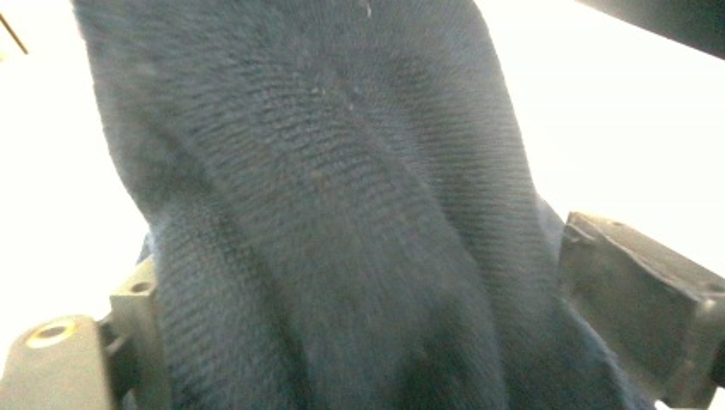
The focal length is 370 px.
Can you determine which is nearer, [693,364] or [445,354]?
[693,364]

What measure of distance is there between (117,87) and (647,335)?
0.116 meters

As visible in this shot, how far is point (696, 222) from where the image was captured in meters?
0.209

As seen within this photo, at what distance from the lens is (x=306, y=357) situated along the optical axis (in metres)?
0.078

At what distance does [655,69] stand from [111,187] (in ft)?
1.334

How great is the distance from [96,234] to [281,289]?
0.496 feet

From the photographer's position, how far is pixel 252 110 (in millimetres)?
78

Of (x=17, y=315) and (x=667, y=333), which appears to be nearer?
(x=667, y=333)

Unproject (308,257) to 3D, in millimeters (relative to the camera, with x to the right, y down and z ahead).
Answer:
(-11, 12, 80)

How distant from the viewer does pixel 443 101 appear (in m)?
0.098

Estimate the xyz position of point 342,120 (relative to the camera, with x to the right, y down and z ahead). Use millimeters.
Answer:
(-4, -20, 87)

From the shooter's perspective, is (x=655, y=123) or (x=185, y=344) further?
(x=655, y=123)

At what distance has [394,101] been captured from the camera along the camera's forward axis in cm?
9.8

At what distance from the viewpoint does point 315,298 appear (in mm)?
80

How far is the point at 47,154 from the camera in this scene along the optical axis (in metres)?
0.205

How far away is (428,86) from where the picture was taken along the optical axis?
0.321 feet

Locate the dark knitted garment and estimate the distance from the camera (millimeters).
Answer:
(342, 212), 82 millimeters

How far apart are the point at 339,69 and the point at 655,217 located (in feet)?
0.699
